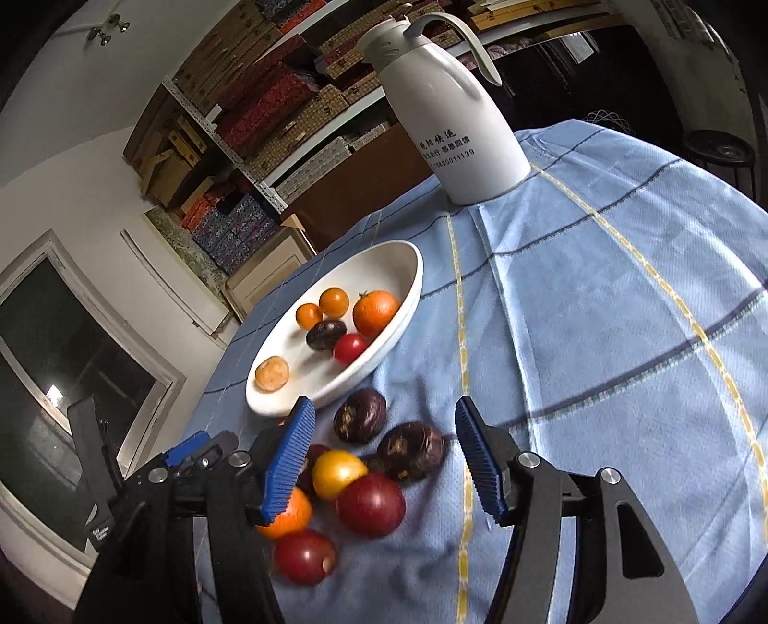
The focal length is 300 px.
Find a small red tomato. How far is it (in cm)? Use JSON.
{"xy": [350, 345], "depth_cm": 25.6}
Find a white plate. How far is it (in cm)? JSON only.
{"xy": [393, 267], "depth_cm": 35.7}
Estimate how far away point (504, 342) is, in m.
0.195
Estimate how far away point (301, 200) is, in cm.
121.5
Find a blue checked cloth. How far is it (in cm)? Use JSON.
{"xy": [614, 280], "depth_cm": 15.9}
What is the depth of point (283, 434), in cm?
9.2
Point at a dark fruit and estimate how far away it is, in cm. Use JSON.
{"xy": [361, 416], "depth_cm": 20.5}
